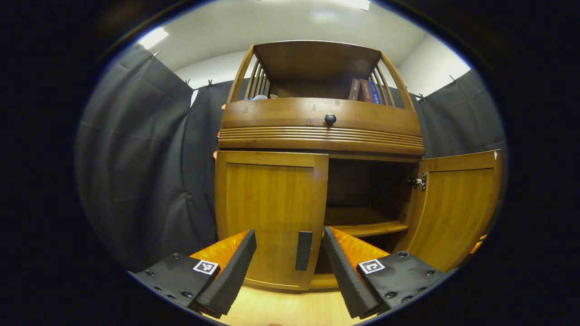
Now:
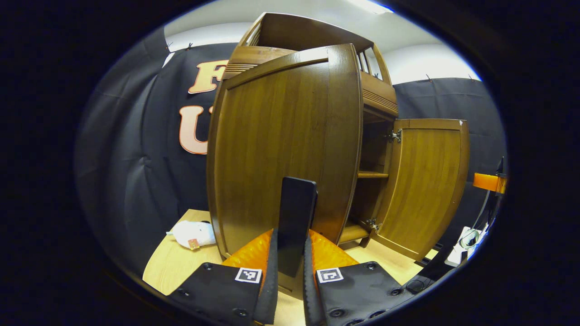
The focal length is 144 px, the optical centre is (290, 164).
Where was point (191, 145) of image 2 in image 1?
hidden
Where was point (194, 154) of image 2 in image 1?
hidden
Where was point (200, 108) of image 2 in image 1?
hidden
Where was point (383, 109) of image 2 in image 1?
[400, 152]
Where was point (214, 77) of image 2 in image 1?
hidden
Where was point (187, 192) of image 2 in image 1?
hidden
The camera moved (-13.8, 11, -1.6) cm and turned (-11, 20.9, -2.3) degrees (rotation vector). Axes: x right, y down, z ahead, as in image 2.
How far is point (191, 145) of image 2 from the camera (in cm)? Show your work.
In image 1: hidden, so can't triangulate
Estimated depth ~ 70.1 cm
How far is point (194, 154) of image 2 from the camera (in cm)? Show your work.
In image 1: hidden, so can't triangulate
Estimated depth ~ 73.1 cm
